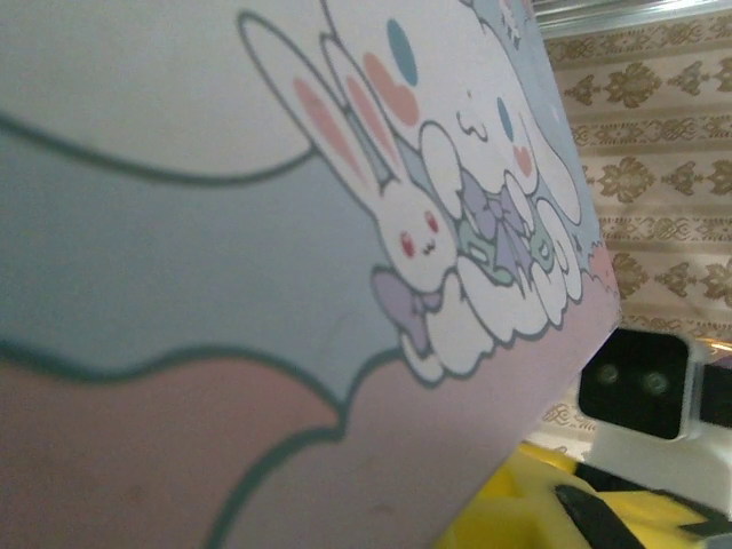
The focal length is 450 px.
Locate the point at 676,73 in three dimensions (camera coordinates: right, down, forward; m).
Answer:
(0.436, -0.286, 0.627)

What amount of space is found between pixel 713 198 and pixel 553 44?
33.6cm

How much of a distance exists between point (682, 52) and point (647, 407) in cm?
67.1

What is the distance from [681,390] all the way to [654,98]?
62.9 centimetres

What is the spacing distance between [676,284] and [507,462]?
2.208 feet

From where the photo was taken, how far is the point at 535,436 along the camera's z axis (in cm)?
67.0

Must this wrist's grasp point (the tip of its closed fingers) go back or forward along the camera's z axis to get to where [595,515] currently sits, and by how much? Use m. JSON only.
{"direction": "back", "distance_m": 0.036}

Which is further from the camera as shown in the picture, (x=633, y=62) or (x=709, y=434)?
(x=633, y=62)

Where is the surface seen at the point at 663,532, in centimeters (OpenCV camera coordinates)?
(7.2, 6.3, 10.8)

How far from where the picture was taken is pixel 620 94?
25.90 inches

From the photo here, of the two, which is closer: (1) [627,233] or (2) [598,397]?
(2) [598,397]

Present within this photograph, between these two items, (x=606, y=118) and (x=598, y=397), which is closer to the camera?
(x=598, y=397)

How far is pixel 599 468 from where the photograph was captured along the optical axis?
0.18 metres

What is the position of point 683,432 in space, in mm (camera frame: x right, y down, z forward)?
(116, 58, 163)

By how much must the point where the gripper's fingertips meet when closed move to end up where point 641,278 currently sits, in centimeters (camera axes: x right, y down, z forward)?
(38.4, -3.0, 53.5)

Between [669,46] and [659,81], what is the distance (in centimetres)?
5.1

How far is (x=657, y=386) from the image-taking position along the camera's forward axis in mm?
174

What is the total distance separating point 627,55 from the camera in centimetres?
65.7

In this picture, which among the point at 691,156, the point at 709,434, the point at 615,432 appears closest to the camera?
the point at 709,434

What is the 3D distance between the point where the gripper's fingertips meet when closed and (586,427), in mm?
657

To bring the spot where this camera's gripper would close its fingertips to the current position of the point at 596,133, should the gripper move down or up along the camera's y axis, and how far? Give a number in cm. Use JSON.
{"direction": "up", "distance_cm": 24.9}

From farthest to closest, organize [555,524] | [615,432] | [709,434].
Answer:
[615,432]
[709,434]
[555,524]

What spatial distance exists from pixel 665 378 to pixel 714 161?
1.930 ft

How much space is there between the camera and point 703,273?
0.60m

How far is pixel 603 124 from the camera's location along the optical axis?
0.67m

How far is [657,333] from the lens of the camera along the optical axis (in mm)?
178

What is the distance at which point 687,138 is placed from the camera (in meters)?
0.61
